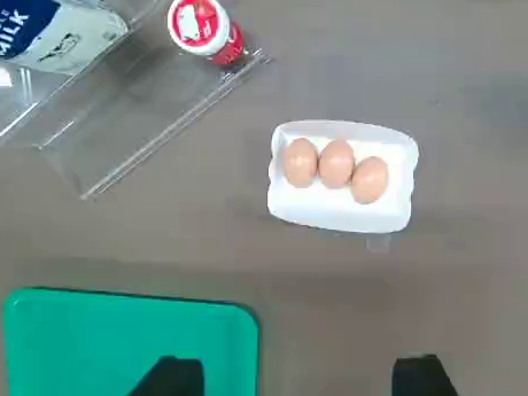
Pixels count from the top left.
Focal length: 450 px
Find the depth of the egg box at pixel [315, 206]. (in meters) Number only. 0.543
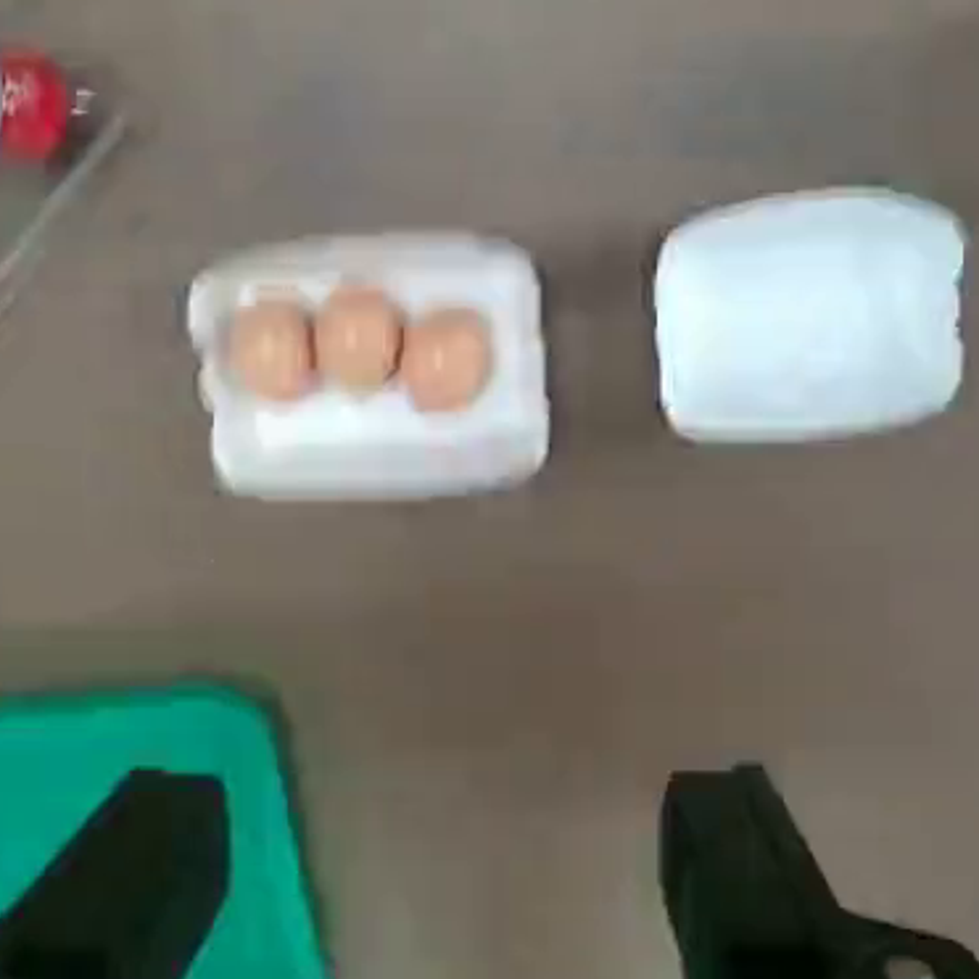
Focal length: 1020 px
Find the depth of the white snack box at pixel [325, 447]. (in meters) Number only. 0.531
